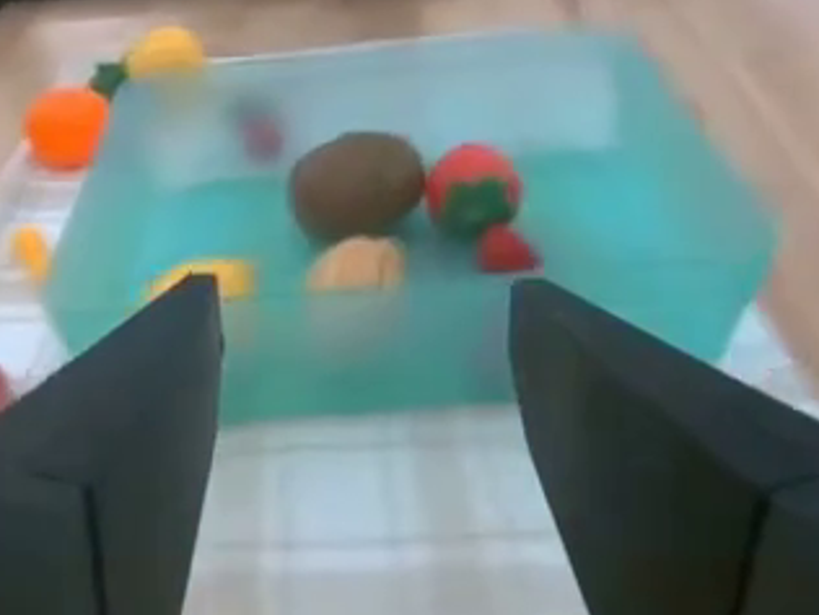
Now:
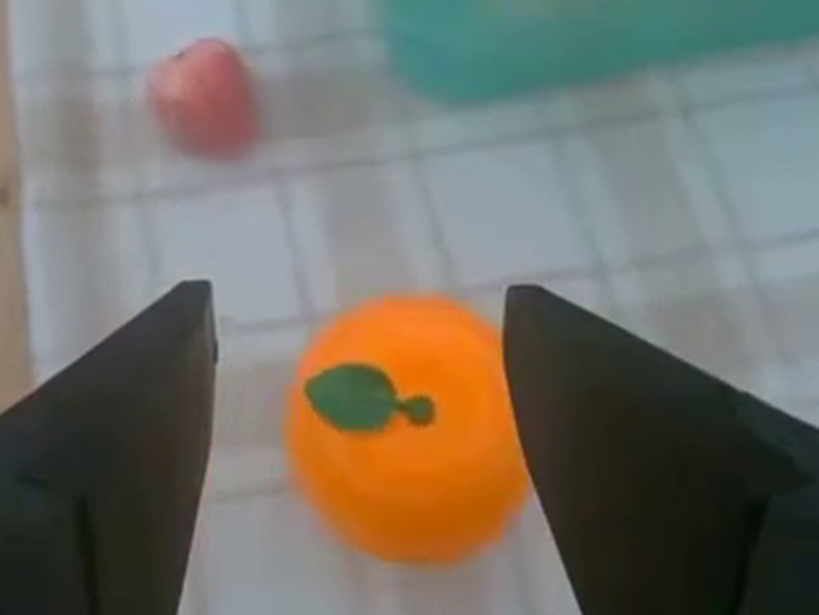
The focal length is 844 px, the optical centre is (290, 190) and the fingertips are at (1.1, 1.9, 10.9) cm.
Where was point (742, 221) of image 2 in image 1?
[292, 529]
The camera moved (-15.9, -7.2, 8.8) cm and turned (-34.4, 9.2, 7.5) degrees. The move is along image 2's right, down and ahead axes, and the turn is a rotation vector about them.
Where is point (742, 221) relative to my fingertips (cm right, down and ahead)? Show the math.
Match in image 1: (292, 529)
Lens distortion: small
With the camera's turn undone = (292, 529) rotated by (34.4, -9.2, -7.5) degrees = (164, 10)
Shift in x = 164 - 742 = -578 px
Pixels from centre = 164 - 290 = -126 px
Depth = (focal length * move right - pixels from centre * move ahead) / shift = (844 * (-15.9) - (-126) * 8.8) / (-578) = (-13419.6 - (-1108.8)) / (-578) = -12310.8 / (-578) = 21.3 cm
Right of the camera = (x - centre x) * depth / focal length = (742 - 290) * 21.3 / 844 = 11.4 cm
Down from the camera = (y - centre y) * depth / focal length = (221 - 190) * 21.3 / 844 = 0.8 cm
Offset = (right, down, depth) - fingertips = (11.4, 0.8, 21.3) - (1.1, 1.9, 10.9) = (10.3, -1.1, 10.4) cm
If I closed now, would that point be between the fingertips? no
